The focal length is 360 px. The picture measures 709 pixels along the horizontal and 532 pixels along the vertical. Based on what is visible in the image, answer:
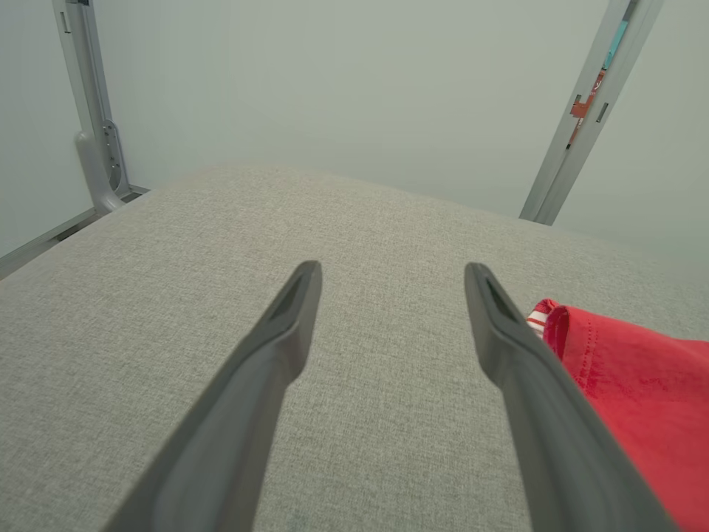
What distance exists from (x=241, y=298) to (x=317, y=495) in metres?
0.14

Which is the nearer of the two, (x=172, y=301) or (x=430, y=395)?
(x=430, y=395)

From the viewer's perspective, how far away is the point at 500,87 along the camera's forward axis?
62.9cm

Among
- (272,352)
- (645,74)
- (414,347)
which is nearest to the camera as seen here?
(272,352)

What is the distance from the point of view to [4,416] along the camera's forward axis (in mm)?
192

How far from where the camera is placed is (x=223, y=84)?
76.1 centimetres

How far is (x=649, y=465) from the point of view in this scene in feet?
0.59

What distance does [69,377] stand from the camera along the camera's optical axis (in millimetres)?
212

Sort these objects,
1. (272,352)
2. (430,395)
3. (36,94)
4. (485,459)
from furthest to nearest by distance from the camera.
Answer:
(36,94), (430,395), (485,459), (272,352)

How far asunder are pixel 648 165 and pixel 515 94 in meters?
0.29

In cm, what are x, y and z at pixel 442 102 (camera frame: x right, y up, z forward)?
(16.9, 31.6, 66.9)

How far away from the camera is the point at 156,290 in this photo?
0.885 feet

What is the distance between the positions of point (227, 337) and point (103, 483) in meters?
0.09

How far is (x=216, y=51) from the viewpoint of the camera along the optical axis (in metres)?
0.72

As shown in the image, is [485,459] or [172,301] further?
[172,301]

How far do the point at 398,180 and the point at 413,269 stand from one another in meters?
0.50

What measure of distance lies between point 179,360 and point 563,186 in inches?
29.50

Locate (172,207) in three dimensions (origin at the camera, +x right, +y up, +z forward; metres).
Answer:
(-0.183, 0.059, 0.373)

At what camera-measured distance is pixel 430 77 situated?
0.65 m

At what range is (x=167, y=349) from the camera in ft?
0.76

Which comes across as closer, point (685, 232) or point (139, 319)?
point (139, 319)

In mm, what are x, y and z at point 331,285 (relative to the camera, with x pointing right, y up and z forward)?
(-17, -15, 289)

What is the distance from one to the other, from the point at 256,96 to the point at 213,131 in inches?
5.65
